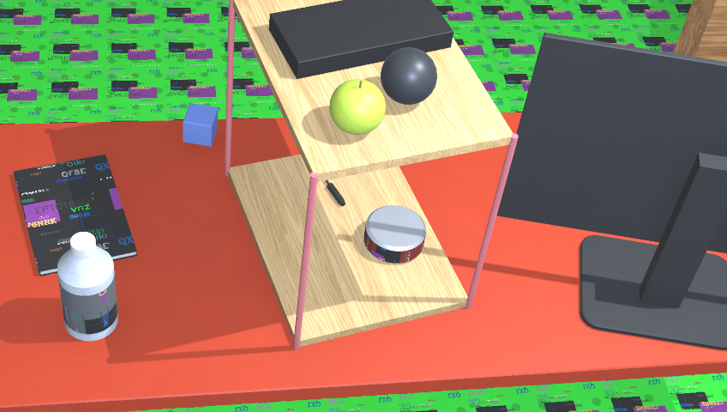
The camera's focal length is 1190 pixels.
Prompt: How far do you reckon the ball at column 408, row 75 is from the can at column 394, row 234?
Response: Estimated: 0.34 m.

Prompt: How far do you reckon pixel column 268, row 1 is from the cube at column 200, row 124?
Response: Estimated: 0.30 m.

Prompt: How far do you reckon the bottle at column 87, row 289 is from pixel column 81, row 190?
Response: Estimated: 0.28 m.

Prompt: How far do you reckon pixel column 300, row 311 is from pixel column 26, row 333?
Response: Estimated: 0.36 m.

